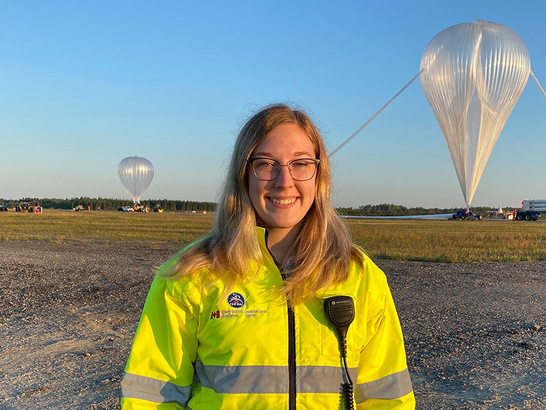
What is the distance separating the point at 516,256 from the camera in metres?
13.3

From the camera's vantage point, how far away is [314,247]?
71.7 inches

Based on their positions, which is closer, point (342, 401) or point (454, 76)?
point (342, 401)

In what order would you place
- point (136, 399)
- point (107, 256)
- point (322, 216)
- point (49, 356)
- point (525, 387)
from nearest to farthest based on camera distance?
point (136, 399) < point (322, 216) < point (525, 387) < point (49, 356) < point (107, 256)

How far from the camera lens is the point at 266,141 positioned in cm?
182

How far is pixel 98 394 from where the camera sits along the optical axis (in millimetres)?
3680

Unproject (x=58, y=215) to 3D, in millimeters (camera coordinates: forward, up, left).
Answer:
(54373, -1200, 24088)

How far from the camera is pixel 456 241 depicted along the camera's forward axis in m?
20.0

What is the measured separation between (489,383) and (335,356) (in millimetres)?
2881

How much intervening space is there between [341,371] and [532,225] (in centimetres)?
4396

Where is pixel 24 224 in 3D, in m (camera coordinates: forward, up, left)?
(33.43, -1.32, 17.15)

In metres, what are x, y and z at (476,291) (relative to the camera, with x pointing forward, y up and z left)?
(8.14, -1.47, -3.48)

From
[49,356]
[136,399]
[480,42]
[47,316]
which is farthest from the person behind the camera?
[480,42]

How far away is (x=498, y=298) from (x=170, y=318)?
713 cm

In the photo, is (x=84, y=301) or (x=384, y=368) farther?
(x=84, y=301)

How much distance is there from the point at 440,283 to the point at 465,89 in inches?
716

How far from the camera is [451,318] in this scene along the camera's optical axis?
241 inches

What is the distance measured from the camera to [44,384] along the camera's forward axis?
3885 millimetres

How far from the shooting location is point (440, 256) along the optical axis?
13180 millimetres

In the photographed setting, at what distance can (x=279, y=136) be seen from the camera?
1.82 metres

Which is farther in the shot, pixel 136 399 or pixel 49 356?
pixel 49 356

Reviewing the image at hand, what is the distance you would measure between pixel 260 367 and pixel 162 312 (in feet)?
1.26

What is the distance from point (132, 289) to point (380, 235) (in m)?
17.2
